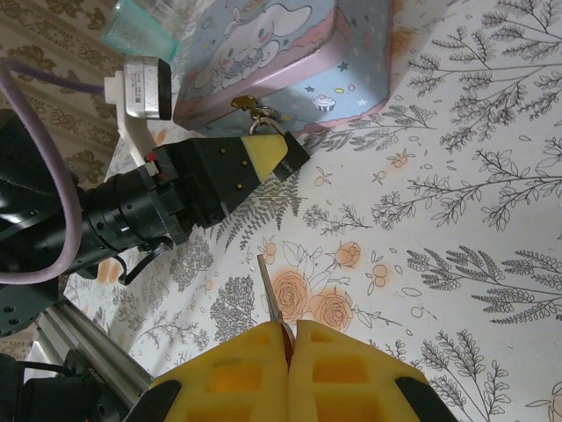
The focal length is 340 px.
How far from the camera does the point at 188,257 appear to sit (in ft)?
1.171

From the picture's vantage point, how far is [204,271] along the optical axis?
33.1cm

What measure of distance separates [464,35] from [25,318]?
36.2 cm

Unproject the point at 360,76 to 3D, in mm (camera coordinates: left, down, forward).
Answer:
(-50, -87, 220)

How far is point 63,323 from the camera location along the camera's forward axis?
1.788 feet

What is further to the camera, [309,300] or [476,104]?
[309,300]

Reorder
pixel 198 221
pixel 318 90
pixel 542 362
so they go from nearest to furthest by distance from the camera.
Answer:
pixel 542 362 < pixel 318 90 < pixel 198 221

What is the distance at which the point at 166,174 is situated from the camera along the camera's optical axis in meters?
0.227

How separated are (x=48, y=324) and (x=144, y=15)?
539 millimetres

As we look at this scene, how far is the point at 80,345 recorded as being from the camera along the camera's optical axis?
47.4 cm

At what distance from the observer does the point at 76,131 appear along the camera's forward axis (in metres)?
0.660

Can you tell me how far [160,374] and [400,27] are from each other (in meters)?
0.369

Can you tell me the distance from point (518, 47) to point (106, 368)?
1.612 feet

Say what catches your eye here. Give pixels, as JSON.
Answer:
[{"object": "key", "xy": [268, 286]}]

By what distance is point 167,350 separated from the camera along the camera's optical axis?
0.332 meters

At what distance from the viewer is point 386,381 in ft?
0.202

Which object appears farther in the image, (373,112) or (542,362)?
(373,112)

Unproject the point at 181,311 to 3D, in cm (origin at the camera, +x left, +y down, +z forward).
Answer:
(10.1, 9.9, 33.6)
